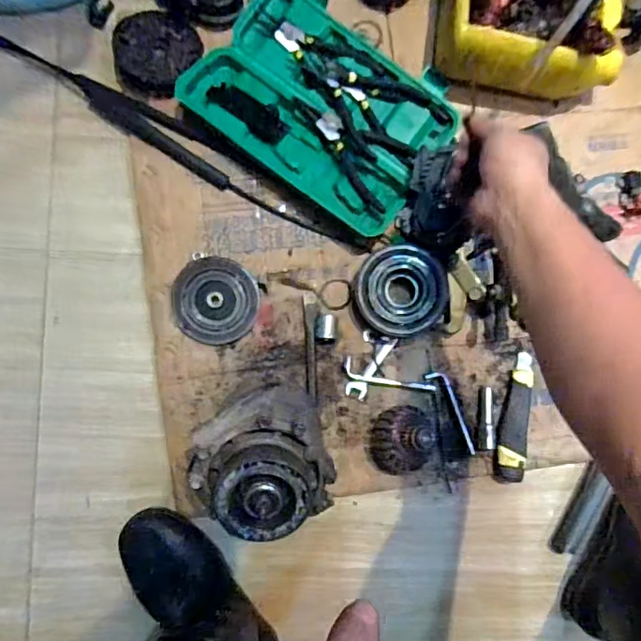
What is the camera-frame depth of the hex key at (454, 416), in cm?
68.2
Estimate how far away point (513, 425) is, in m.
0.67
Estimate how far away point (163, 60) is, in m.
0.64
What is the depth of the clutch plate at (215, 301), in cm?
65.7
